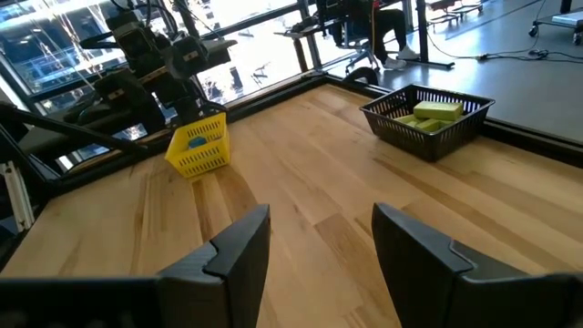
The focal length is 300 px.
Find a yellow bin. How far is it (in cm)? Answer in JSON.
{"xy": [195, 160], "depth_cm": 53.7}
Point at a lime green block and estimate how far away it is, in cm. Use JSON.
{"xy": [440, 110], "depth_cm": 41.9}
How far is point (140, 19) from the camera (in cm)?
53.5
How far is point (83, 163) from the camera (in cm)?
77.9
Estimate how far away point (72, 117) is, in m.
0.975
